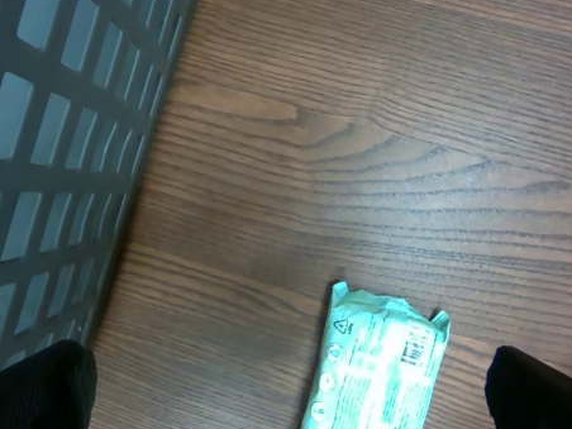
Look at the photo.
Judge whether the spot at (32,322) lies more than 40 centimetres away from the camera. Nope
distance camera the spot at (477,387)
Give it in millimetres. Looks like 276 millimetres.
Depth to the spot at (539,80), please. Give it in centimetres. Depth: 27.1 centimetres.
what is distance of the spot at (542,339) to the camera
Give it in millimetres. Estimated at 273 millimetres.
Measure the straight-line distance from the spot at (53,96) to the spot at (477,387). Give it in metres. Somewhere around 0.297 metres.
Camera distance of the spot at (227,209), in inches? Roughly 11.3 inches.
